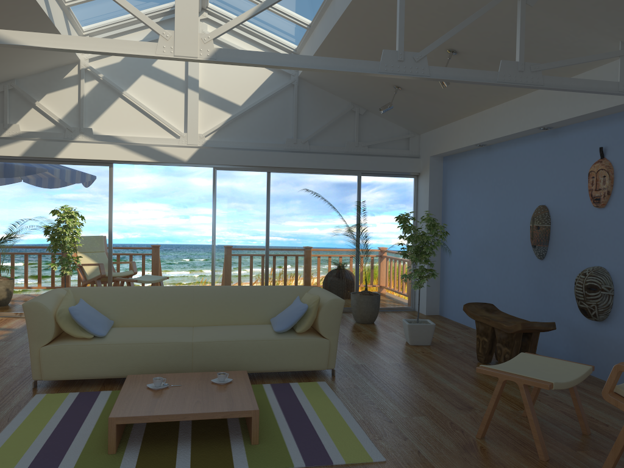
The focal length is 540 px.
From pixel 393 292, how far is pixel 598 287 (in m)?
3.65

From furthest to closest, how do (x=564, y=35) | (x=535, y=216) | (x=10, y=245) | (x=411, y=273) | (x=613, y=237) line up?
(x=10, y=245), (x=411, y=273), (x=535, y=216), (x=613, y=237), (x=564, y=35)

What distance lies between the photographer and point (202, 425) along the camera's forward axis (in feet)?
10.8

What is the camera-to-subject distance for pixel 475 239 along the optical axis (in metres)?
6.60

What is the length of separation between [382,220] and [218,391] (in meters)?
4.87

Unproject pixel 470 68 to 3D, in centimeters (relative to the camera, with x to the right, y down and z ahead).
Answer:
(152, -159, 520)

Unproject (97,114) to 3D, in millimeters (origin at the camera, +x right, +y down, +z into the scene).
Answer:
(-2747, -1528, 6930)

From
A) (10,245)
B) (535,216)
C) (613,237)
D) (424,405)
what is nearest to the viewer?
(424,405)

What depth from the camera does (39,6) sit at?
510 cm

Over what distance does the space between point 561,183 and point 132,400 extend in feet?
13.6

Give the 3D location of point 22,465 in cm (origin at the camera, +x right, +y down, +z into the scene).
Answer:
(-146, 116, 272)

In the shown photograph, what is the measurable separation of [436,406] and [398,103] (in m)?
4.25

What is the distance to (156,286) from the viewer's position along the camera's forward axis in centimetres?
488

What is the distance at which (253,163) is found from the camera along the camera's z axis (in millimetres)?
7254

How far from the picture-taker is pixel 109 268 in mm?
7018

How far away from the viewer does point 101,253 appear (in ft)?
23.0

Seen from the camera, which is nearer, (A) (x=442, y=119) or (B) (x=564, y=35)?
(B) (x=564, y=35)

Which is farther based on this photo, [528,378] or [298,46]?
[298,46]

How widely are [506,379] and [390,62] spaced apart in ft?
6.86

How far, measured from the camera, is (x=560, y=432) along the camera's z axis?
333cm

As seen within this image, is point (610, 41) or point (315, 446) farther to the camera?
point (610, 41)

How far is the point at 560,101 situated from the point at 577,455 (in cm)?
306

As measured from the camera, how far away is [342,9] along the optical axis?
16.9ft
